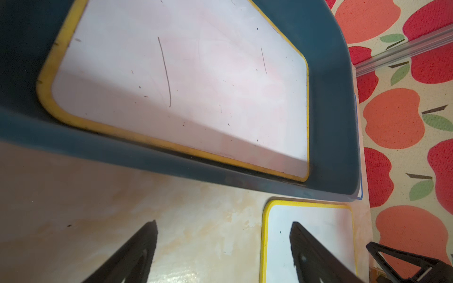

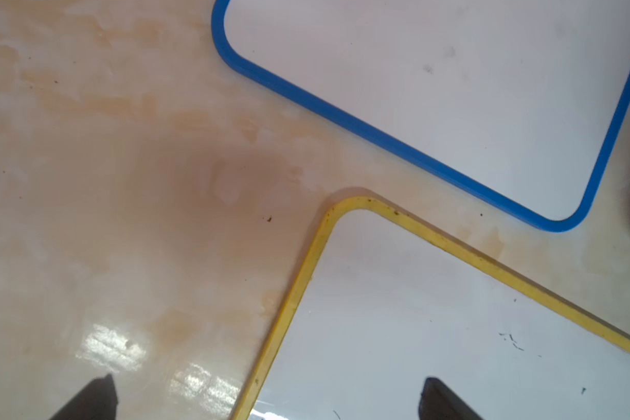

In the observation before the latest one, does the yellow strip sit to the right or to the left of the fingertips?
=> left
